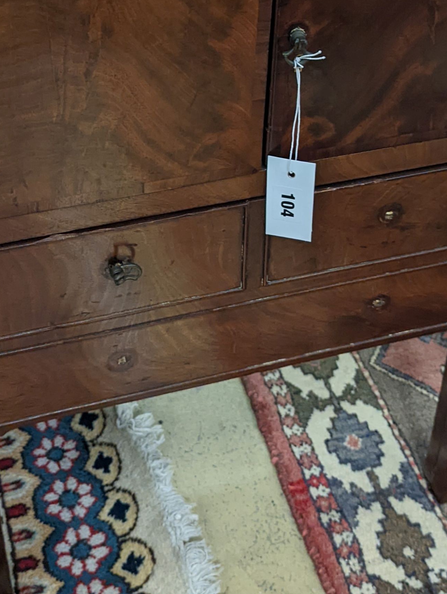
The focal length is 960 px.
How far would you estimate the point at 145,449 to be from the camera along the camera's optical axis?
1.41 m

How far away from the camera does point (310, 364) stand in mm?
1552

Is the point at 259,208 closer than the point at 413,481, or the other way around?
the point at 259,208

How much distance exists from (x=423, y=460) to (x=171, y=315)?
58cm

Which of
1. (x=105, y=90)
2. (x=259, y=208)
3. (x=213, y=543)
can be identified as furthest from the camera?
(x=213, y=543)

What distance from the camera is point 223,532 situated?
1.31 m

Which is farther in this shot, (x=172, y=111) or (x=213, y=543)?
(x=213, y=543)

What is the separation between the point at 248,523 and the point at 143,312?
0.46 metres

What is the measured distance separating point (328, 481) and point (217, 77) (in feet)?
2.41

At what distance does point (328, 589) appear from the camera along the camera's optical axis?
126cm

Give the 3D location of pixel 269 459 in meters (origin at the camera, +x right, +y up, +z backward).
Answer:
(0.07, -0.22, -1.40)

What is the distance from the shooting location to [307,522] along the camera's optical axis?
1329mm

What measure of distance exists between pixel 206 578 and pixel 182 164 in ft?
2.01

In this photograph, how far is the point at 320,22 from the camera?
0.79 meters

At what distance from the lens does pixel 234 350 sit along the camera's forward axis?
1.05 m

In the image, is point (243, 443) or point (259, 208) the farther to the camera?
point (243, 443)

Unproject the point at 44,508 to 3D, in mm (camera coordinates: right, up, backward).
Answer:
(-237, -274, -1340)

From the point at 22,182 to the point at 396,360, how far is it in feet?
2.90

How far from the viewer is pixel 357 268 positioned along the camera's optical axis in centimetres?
102

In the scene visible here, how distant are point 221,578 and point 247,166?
60 cm

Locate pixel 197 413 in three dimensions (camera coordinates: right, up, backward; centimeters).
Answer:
(-4, -17, -147)

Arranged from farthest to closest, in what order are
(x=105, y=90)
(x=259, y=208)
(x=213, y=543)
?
(x=213, y=543) → (x=259, y=208) → (x=105, y=90)

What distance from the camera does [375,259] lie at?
1018 mm
